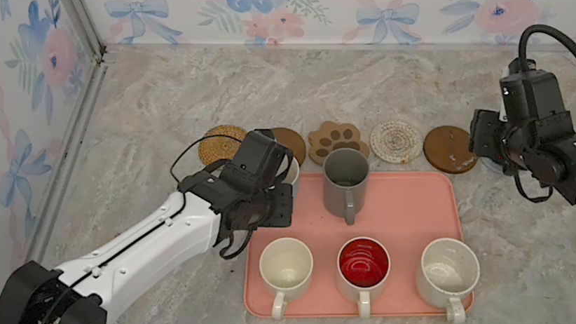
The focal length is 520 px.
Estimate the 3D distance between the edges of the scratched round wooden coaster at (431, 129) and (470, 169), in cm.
11.2
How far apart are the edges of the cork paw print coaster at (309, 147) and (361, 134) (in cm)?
11.0
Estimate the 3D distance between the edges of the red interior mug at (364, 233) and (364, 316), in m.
0.12
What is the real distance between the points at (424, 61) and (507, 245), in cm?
45.9
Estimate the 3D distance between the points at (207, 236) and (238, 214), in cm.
4.7
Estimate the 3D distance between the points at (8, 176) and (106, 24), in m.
0.43
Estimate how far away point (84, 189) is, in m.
1.00
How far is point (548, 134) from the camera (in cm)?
62.3
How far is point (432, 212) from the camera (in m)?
0.96
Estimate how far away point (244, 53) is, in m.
1.22
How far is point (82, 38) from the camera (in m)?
1.21
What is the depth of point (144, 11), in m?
1.19
